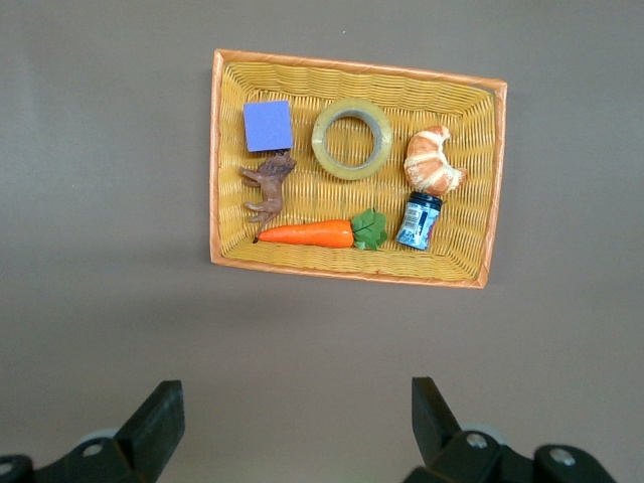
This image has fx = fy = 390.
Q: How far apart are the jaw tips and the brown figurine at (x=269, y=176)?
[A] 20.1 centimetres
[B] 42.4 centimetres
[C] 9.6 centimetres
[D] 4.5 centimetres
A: B
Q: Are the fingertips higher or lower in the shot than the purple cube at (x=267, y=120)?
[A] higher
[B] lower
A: B
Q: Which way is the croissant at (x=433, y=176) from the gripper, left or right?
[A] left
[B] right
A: B
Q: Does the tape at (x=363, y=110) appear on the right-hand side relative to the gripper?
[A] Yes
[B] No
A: A
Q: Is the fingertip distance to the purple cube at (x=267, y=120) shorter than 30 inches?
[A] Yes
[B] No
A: A
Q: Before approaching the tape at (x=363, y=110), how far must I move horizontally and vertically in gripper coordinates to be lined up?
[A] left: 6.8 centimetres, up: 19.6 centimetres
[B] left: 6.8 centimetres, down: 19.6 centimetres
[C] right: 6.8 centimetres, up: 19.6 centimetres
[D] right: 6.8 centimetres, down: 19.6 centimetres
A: C
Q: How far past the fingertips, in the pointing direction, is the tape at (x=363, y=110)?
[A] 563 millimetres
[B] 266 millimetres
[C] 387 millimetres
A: C
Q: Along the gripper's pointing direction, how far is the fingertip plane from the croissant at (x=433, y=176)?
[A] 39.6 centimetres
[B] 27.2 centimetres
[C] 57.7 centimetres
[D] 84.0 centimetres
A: A
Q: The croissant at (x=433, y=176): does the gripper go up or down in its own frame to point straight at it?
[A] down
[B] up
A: B
